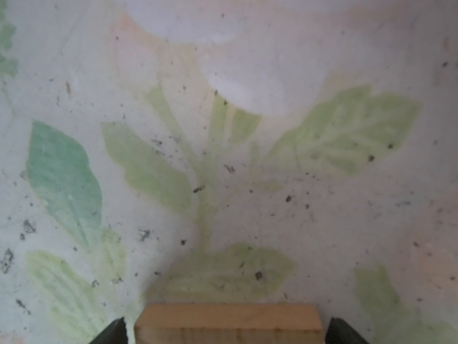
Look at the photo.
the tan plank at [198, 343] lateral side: left
